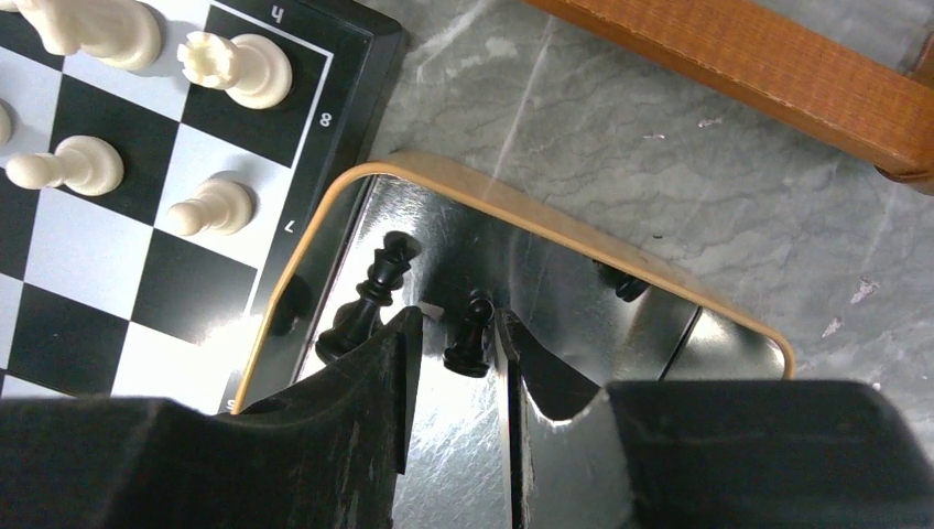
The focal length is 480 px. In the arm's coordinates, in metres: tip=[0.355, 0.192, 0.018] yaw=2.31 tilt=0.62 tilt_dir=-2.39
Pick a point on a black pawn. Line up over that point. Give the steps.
Black pawn: at (465, 360)
Spot straight below the gripper: (458, 313)
Offset right in the image ≈ 0.002 m
Offset up in the image ≈ -0.011 m
Image right, in the arm's axes = (cos(yaw), sin(yaw)) = (cos(2.31), sin(2.31)) = (-0.674, 0.739)
Image up, in the arm's axes = (-sin(yaw), cos(yaw)) = (-0.739, -0.674)
Move = offset right × image right + offset up × image up = 0.002 × (-0.674, 0.739) + (-0.011) × (-0.739, -0.674) = (0.007, 0.009) m
Goal = tip + move = (0.355, 0.192) + (0.007, 0.009) = (0.362, 0.201) m
Distance to move = √(0.007² + 0.009²) = 0.011 m
Lined up before the move (within 0.02 m)? 0.011 < 0.02, so yes
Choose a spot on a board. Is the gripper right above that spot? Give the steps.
Board: at (134, 302)
Spot straight below the gripper: (458, 313)
Offset right in the image ≈ -0.097 m
Offset up in the image ≈ 0.009 m
Image right, in the arm's axes = (cos(yaw), sin(yaw)) = (cos(2.31), sin(2.31)) = (-0.674, 0.739)
Image up, in the arm's axes = (-sin(yaw), cos(yaw)) = (-0.739, -0.674)
Move = offset right × image right + offset up × image up = -0.097 × (-0.674, 0.739) + 0.009 × (-0.739, -0.674) = (0.059, -0.078) m
Goal = tip + move = (0.355, 0.192) + (0.059, -0.078) = (0.414, 0.114) m
Distance to move = √(0.059² + (-0.078)²) = 0.098 m
Lined up (within 0.02 m)? 0.098 ≥ 0.02, so no
